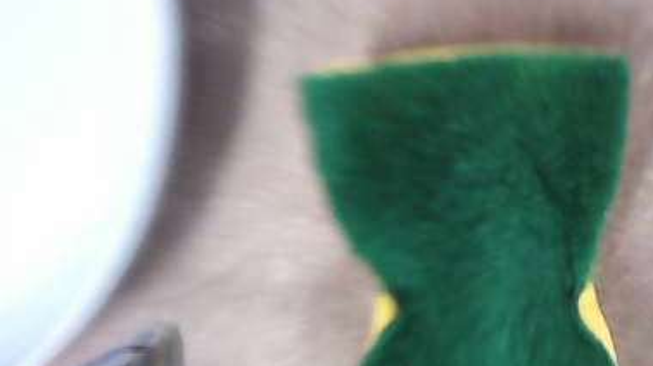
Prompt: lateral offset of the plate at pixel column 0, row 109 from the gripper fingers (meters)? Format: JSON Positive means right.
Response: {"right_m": -0.112}

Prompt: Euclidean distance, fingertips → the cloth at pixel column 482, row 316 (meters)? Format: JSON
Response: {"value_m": 0.026}

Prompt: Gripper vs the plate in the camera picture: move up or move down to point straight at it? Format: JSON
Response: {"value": "up"}

